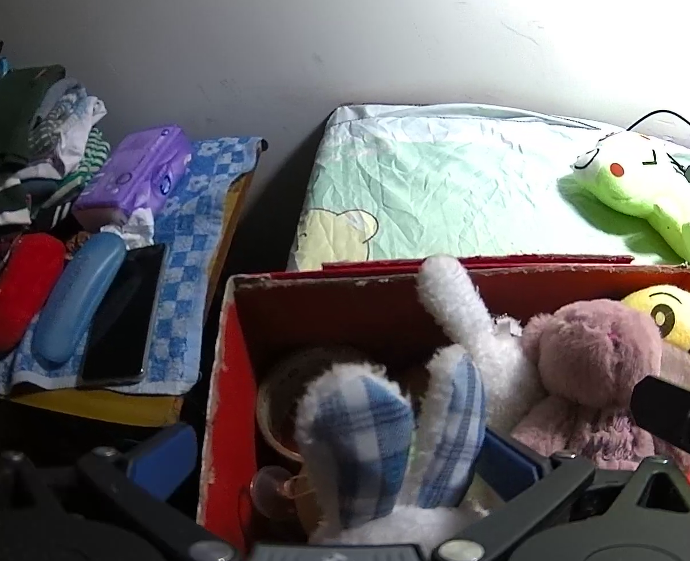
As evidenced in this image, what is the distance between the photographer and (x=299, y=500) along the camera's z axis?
180mm

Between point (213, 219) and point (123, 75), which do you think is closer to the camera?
point (213, 219)

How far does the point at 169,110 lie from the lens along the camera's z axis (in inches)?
24.60

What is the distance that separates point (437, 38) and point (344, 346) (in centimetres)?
46.7

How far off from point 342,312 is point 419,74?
46.0 cm

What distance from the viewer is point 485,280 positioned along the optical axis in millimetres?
221

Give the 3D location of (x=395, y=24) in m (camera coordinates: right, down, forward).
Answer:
(0.068, -0.349, 0.504)

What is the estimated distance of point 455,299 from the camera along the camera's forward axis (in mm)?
198

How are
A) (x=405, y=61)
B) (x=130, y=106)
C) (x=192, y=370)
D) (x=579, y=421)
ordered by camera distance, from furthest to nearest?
(x=130, y=106) > (x=405, y=61) > (x=192, y=370) > (x=579, y=421)

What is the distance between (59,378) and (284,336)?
279 mm

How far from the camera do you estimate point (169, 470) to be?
10.3 centimetres

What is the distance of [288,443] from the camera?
0.238 m

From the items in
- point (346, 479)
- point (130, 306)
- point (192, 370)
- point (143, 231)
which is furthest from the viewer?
point (143, 231)

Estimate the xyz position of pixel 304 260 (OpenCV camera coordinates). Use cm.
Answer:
(-3.8, -1.9, 40.7)

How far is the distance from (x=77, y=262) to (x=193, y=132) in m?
0.358

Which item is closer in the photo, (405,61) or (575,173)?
(575,173)

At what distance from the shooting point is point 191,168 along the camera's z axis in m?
0.541

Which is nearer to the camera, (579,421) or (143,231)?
(579,421)

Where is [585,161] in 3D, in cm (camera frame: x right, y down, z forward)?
(26.8, -13.9, 41.4)

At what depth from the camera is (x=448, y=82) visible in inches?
22.07

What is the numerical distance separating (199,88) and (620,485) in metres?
0.691

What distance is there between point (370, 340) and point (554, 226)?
278mm

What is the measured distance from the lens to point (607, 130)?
524mm
